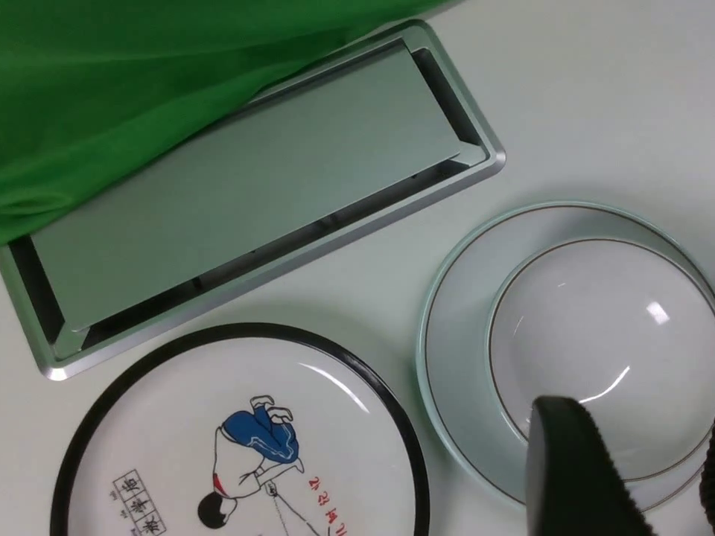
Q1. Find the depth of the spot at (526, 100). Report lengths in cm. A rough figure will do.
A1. 43 centimeters

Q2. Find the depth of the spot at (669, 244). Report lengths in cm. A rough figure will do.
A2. 39 centimeters

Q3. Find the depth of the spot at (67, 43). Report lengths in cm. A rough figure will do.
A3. 33 centimeters

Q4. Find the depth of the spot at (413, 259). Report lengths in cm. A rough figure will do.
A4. 40 centimeters

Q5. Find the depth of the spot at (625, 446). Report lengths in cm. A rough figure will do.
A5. 36 centimeters

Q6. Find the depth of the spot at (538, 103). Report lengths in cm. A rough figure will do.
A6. 43 centimeters

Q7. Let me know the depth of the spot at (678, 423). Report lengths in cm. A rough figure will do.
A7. 36 centimeters

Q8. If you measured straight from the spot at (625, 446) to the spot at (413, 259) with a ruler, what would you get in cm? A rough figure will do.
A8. 16 centimeters

